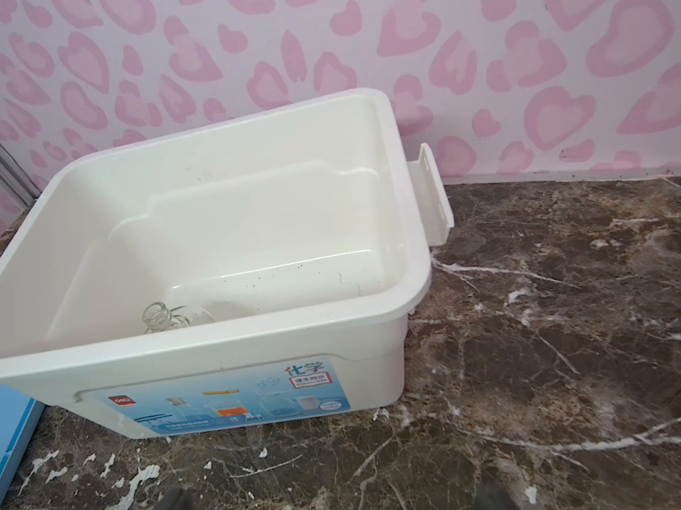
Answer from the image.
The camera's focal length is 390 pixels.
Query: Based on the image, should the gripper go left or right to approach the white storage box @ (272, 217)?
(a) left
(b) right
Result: (a)
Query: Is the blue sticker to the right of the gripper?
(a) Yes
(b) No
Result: (b)
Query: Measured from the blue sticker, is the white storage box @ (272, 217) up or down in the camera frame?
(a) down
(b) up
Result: (b)
